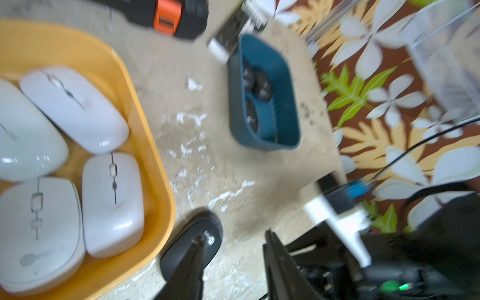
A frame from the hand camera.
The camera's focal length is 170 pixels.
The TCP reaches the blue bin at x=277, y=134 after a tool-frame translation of 3.9 in to the right, 3.1 in down and 13.0 in forward.
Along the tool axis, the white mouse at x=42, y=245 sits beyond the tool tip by 1.4 in.
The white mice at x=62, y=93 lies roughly 9.6 in from the fingertips.
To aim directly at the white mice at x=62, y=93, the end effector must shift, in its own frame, up.
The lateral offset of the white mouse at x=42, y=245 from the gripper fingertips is 7.0 in to the left.
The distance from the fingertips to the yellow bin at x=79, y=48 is 10.1 in.
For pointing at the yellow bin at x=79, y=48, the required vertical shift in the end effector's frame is up.
